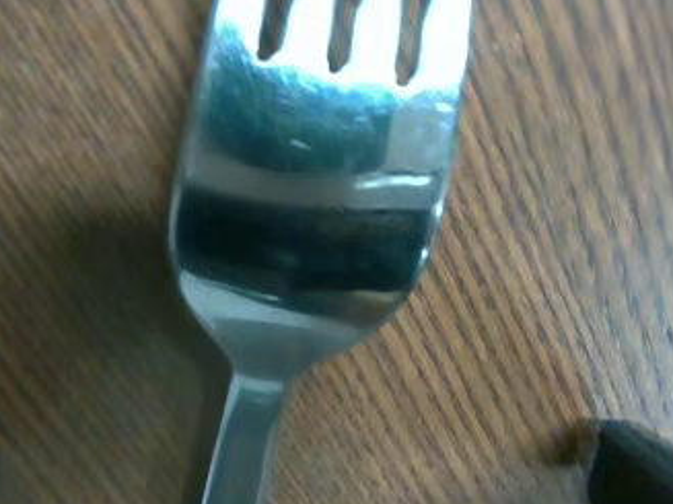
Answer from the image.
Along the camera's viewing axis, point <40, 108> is 7.5 centimeters out.
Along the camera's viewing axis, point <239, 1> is 7.0 centimeters out.
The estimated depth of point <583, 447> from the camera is 10.4 centimeters.
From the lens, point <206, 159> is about 7.2 centimeters away.
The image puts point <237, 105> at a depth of 7.1 centimeters.
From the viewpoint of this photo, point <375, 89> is 7.3 centimeters away.
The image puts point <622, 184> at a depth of 8.7 centimeters.
